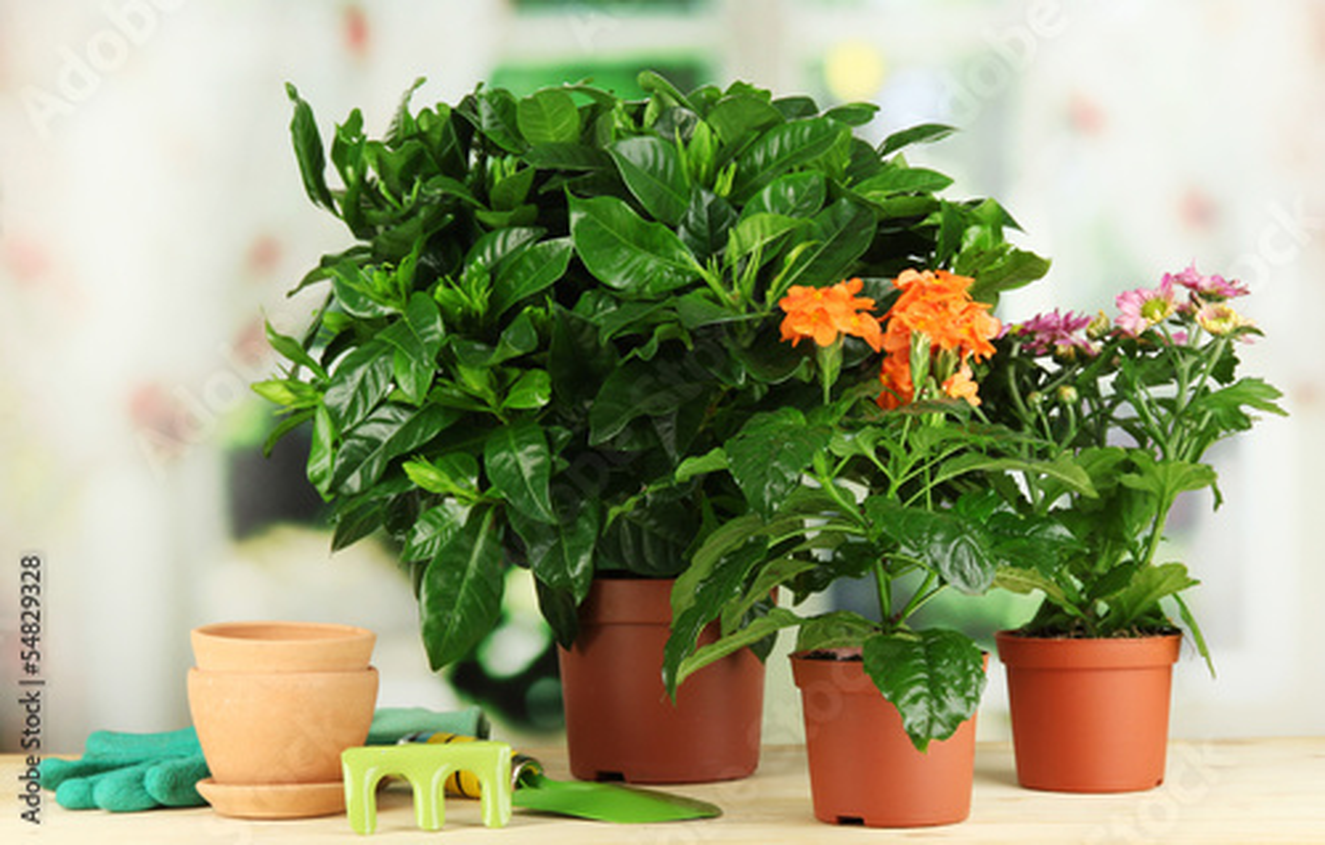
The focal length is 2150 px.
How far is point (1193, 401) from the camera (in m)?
1.245
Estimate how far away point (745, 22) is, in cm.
148.2
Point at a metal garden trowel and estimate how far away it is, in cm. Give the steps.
Location: (581, 793)
Edge pixels: (409, 737), (716, 817)
Size in the image = √((716 - 409)² + (817 - 737)²) = 317 px
Physical size ≈ 17.2 cm
Distance from the camera = focal length × physical size / size in the image = 2150 × 17.2 / 317 = 116.7 cm
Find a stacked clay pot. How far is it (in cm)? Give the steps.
Location: (279, 713)
Edge pixels: (255, 817), (300, 623)
Size in the image = √((300 - 255)² + (817 - 623)²) = 199 px
Physical size ≈ 10.7 cm
Distance from the camera = focal length × physical size / size in the image = 2150 × 10.7 / 199 = 115.6 cm
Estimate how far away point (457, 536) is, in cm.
118.9
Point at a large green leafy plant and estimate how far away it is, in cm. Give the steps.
Location: (581, 319)
Edge pixels: (311, 467), (947, 128)
Size in the image = √((947 - 311)² + (467 - 128)²) = 721 px
Physical size ≈ 39.9 cm
Distance from the camera = focal length × physical size / size in the image = 2150 × 39.9 / 721 = 119.0 cm
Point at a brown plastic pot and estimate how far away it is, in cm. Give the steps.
Location: (642, 703)
Edge pixels: (581, 629), (743, 777)
Size in the image = √((743 - 581)² + (777 - 629)²) = 219 px
Physical size ≈ 12.9 cm
Distance from the camera = focal length × physical size / size in the image = 2150 × 12.9 / 219 = 126.6 cm
